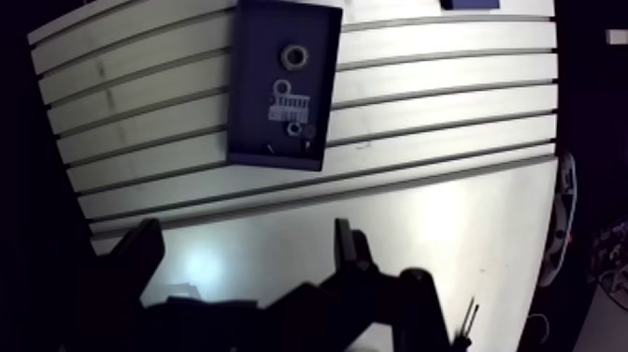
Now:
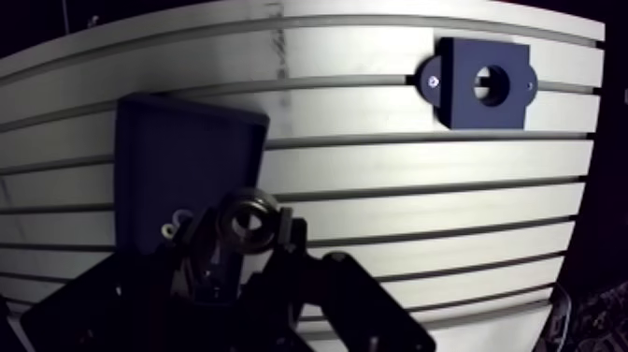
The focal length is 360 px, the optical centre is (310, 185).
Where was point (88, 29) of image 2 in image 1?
out of view
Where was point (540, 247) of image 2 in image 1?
[535, 104]
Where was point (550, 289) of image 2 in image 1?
[553, 145]
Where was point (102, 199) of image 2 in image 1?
[208, 86]
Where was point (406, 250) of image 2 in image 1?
[439, 102]
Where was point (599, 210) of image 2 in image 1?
[598, 144]
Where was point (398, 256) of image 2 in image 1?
[434, 107]
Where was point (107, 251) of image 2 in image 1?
[208, 132]
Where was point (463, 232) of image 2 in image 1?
[475, 89]
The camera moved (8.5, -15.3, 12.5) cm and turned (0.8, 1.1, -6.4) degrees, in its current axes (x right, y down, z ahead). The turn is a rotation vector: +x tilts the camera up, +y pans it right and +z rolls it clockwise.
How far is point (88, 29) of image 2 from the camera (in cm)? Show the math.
Same point in image 1: out of view, so can't triangulate
Depth ≈ 25.1 cm
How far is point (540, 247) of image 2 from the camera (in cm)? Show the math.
Same point in image 1: (535, 104)
Lens distortion: too large to triangulate
Depth ≈ 35.2 cm
